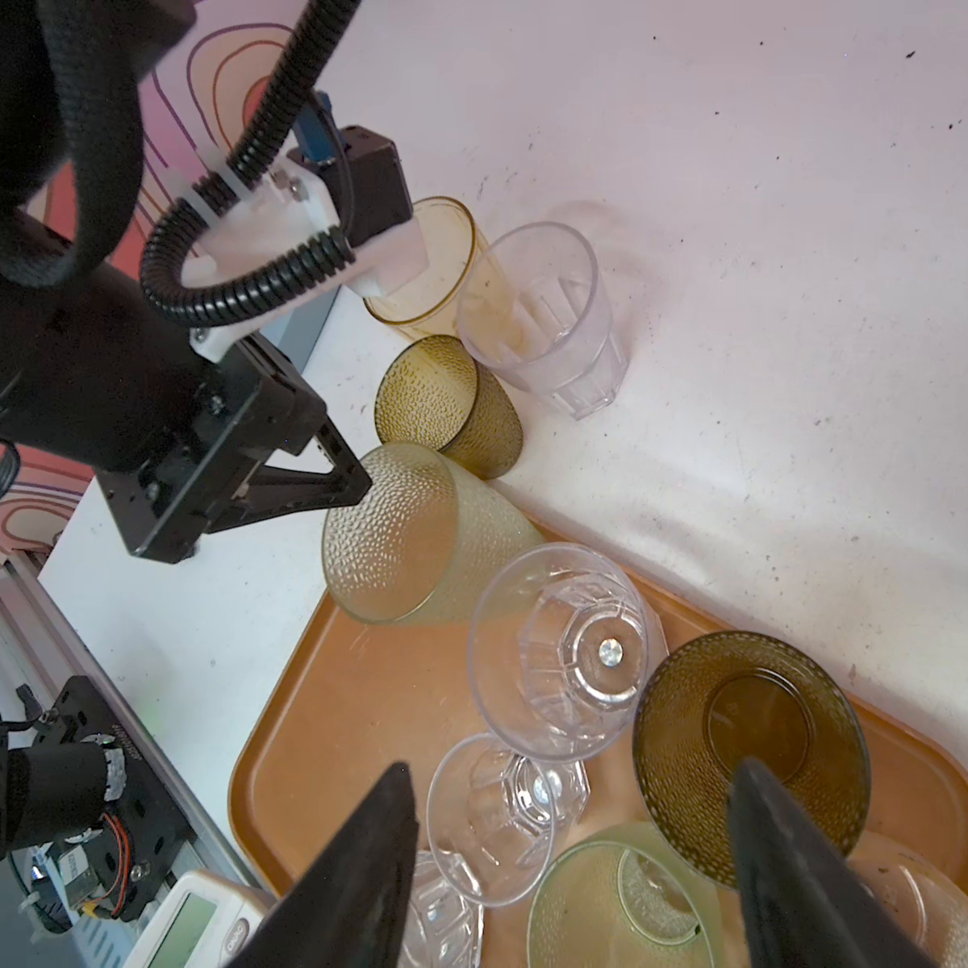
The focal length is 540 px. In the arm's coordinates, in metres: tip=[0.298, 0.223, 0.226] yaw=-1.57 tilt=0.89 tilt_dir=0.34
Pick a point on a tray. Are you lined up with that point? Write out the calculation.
Tray: pixel (371, 703)
Spot straight below the gripper: (679, 740)
Offset right in the image ≈ -0.217 m
Offset up in the image ≈ 0.011 m
Image right, in the arm's axes = (cos(yaw), sin(yaw)) = (cos(-1.57), sin(-1.57)) = (0.001, -1.000)
Image up, in the arm's axes = (-sin(yaw), cos(yaw)) = (1.000, 0.001)
Move = offset right × image right + offset up × image up = -0.217 × (0.001, -1.000) + 0.011 × (1.000, 0.001) = (0.011, 0.217) m
Target = tip + move = (0.298, 0.223) + (0.011, 0.217) = (0.309, 0.440) m
Distance to move = √(0.011² + 0.217²) = 0.217 m
Lined up (within 0.02 m)? 0.217 ≥ 0.02, so no
